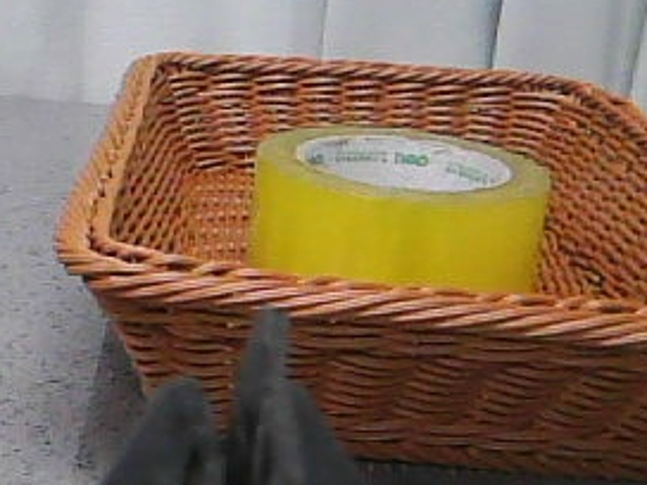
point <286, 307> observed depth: 11.6 in
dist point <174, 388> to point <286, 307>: 7.3 in
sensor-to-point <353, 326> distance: 11.9 in
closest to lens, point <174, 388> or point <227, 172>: point <174, 388>
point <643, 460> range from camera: 13.9 in
